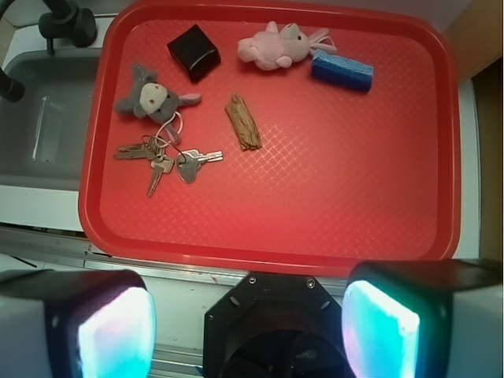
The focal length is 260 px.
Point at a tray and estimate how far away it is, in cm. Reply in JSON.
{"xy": [352, 180], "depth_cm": 29.4}
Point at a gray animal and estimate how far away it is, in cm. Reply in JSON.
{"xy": [150, 98], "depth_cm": 26.6}
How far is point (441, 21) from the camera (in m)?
0.294
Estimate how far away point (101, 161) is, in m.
0.296
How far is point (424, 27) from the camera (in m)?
0.296
